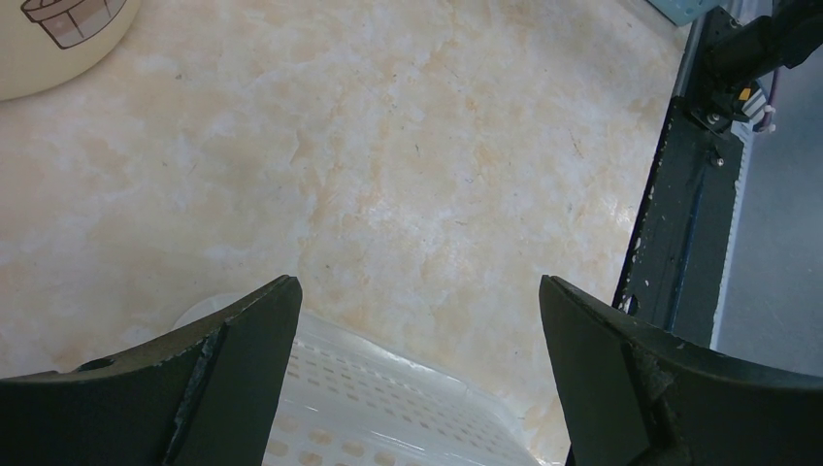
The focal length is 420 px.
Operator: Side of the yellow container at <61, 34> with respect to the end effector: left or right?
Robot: Left.
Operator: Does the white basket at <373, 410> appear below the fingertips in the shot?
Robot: Yes.
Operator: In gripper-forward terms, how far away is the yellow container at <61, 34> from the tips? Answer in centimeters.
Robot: 13.4 centimeters.
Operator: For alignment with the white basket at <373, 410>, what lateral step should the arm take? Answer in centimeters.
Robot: Left: 2.2 centimeters.
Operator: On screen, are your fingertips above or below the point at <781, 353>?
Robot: Above.
